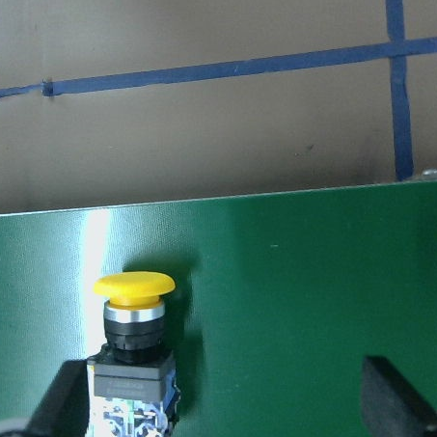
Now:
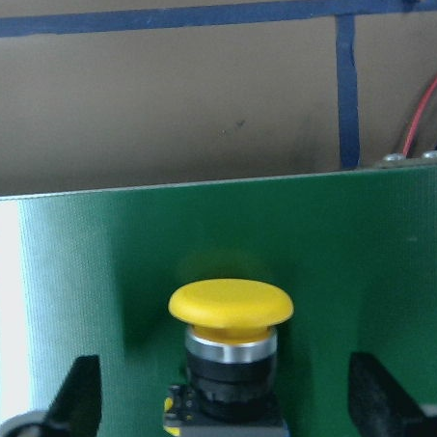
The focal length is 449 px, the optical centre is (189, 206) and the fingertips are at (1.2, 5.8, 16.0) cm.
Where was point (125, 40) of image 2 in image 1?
[218, 86]
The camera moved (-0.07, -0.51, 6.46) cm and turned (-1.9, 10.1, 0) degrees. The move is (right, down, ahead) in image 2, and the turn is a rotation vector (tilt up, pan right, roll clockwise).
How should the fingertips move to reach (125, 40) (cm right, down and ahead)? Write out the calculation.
In image 1: (218, 86)
Lens distortion: small
With the camera's turn undone = (218, 86) rotated by (1.9, -10.1, 0) degrees = (138, 69)
Disparity in y = 69 - 40 = 29 px
Pixels from centre = 69 - 206 = -137 px
Depth = (focal length × move down - pixels from centre × move ahead) / disparity = (449 × (-0.51) - (-137) × 6.46) / 29 = (-228.99 - (-885.02)) / 29 = 656.03 / 29 = 22.6 cm
Right of the camera = (x - centre x) × depth / focal length = (125 - 189) × 22.6 / 449 = -3.2 cm
Down from the camera = (y - centre y) × depth / focal length = (40 - 206) × 22.6 / 449 = -8.4 cm
Offset = (right, down, depth) - fingertips = (-3.2, -8.4, 22.6) - (1.2, 5.8, 16.0) = (-4.4, -14.2, 6.6) cm
Is that point where the fingertips would close? no
